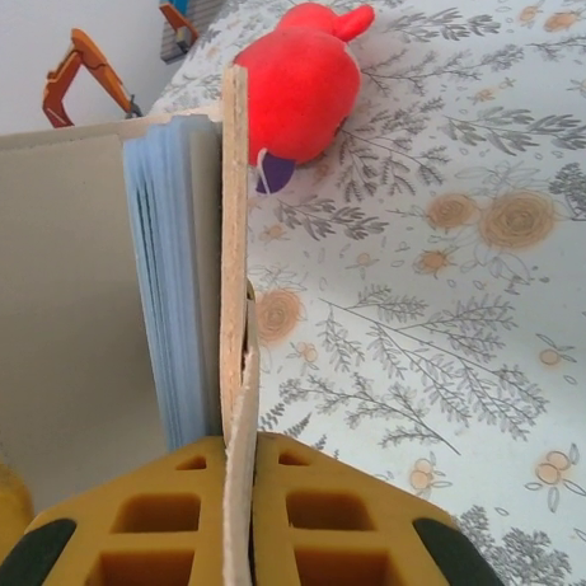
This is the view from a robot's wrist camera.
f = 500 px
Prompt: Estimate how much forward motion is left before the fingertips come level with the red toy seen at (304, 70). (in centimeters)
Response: 30.7 centimeters.

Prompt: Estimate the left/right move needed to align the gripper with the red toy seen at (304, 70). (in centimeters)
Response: Right by 4.5 centimeters.

